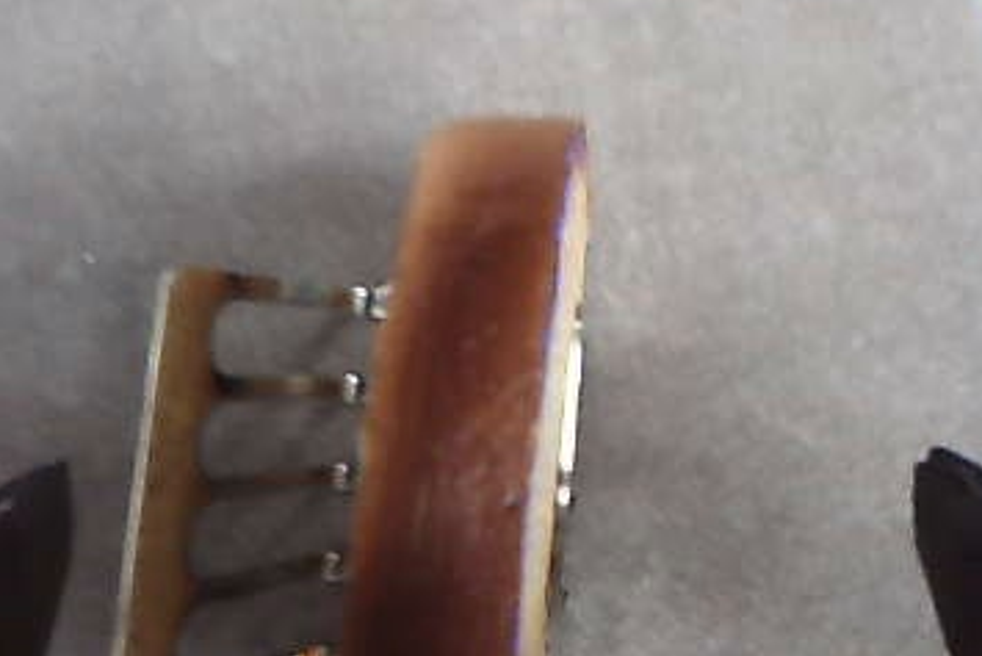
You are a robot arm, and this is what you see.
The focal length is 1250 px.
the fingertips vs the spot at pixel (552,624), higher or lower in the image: higher
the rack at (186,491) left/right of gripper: left
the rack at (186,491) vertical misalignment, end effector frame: down 5 cm
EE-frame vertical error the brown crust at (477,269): up 2 cm
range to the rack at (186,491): 23 cm
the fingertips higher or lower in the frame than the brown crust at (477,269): lower
